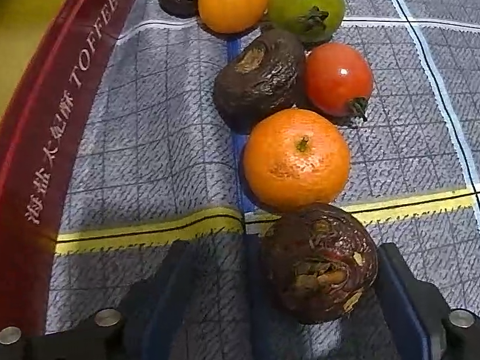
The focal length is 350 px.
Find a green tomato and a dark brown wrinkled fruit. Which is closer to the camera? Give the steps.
Green tomato: pixel (305, 3), depth ≈ 15.1 cm
Dark brown wrinkled fruit: pixel (318, 257), depth ≈ 10.1 cm
Comparison: 10.1 < 15.1
Answer: dark brown wrinkled fruit
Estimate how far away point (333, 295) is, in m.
0.101
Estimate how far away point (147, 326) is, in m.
0.072
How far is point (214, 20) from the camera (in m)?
0.160
